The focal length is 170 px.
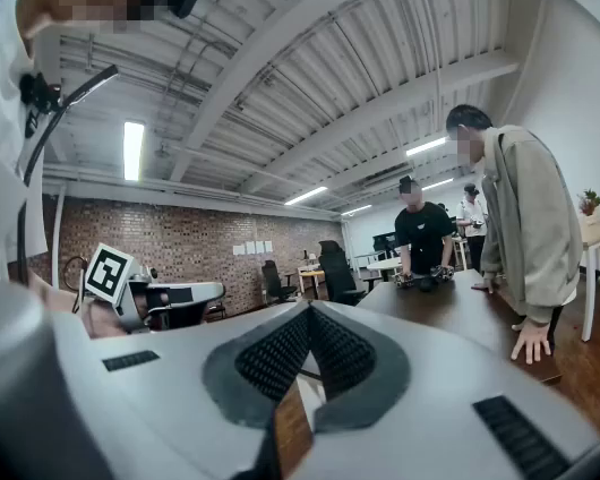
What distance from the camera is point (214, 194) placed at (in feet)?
10.63

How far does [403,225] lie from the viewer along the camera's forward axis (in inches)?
51.60

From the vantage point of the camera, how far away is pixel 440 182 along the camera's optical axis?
386.6 centimetres

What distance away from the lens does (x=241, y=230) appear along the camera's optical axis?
154.63 inches

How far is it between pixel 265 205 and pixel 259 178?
121.5cm

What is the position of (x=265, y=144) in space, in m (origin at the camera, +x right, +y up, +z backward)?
(-0.592, 1.574, -2.534)

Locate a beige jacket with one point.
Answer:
(528, 228)

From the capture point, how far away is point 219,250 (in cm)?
344.4

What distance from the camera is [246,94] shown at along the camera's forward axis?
1.49m

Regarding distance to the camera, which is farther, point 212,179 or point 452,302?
point 212,179

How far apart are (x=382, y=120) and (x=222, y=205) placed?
3.45 metres

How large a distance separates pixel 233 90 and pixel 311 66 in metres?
0.87

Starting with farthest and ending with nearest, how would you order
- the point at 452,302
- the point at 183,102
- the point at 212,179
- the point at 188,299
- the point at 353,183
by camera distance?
the point at 353,183 → the point at 212,179 → the point at 183,102 → the point at 452,302 → the point at 188,299

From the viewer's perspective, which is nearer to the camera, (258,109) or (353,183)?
(258,109)

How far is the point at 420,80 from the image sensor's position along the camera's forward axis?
1247mm

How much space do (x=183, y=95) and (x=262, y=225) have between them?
11.015ft

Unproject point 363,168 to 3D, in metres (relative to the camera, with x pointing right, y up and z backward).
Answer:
(1.460, 1.620, -3.496)

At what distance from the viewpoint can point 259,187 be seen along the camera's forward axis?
133.84 inches
